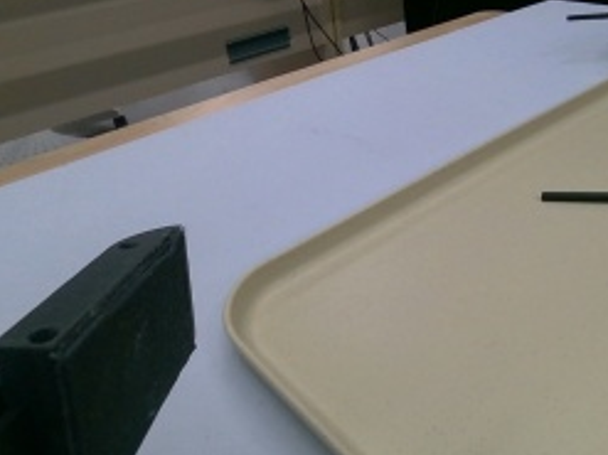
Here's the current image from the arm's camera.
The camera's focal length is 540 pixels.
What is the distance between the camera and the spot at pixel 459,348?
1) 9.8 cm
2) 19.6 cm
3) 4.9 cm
2)
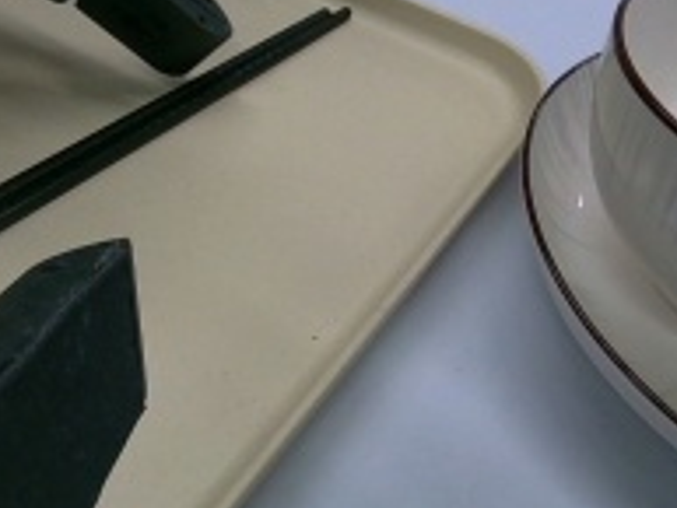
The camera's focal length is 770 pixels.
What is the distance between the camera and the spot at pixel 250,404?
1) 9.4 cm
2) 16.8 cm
2)
